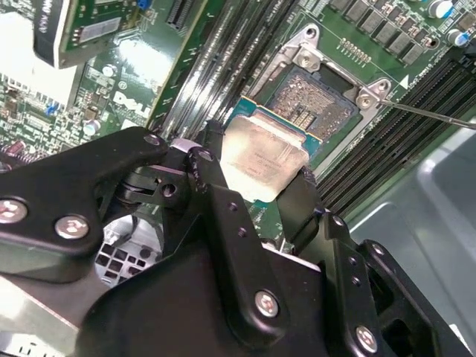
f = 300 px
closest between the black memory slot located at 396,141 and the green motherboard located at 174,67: green motherboard
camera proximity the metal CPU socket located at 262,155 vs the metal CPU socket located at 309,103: metal CPU socket located at 262,155
